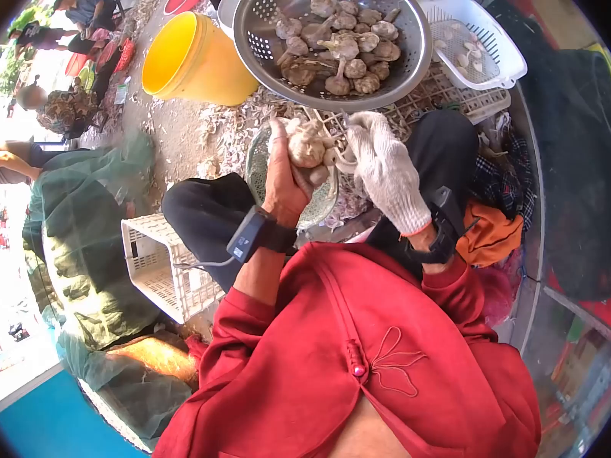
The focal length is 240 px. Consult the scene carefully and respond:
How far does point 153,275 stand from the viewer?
1.110m

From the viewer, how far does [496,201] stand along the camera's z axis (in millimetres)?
521

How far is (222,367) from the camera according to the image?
0.246 m

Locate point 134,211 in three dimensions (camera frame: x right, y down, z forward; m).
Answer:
(-1.254, -0.135, 1.392)

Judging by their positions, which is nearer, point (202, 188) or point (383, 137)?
point (383, 137)

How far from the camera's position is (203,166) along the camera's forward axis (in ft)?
3.048

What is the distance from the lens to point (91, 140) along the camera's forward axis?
1.493 m

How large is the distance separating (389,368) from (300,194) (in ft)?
0.783

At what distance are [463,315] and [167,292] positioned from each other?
3.825ft

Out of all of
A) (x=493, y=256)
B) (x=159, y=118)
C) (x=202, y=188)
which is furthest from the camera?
(x=159, y=118)

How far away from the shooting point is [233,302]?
31.4 cm

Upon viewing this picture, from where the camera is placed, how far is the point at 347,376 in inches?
7.35

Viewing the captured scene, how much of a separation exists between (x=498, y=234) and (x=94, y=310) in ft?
6.274

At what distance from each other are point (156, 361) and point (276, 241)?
1.401 metres

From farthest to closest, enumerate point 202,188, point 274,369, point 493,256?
point 493,256 → point 202,188 → point 274,369

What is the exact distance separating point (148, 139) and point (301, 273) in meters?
1.334

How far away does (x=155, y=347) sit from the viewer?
3.836 ft

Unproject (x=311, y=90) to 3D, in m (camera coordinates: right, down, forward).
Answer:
(0.013, -0.284, 0.420)

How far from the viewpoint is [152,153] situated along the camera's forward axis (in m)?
1.185

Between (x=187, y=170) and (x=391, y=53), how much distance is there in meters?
1.042

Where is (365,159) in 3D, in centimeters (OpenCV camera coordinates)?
(6.5, -7.6, 24.2)

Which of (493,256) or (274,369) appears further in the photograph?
(493,256)

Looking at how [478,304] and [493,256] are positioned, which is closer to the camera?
[478,304]
